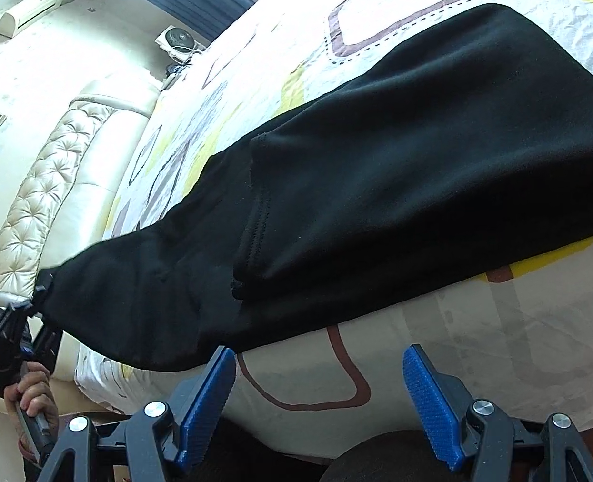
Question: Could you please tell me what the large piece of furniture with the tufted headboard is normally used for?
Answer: Sleeping or resting

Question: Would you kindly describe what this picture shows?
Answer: A black garment or cloth lies partly folded on a bed with a patterned sheet, with blue-padded gripper jaws in the foreground and a hand holding another gripper at the left.

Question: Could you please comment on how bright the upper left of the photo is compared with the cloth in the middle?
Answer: The upper left is bright and rather washed out, while the cloth in the middle is very dark.

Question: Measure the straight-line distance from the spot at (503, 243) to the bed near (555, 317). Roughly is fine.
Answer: ~4 cm

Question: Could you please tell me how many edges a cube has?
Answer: A cube has 12 edges.

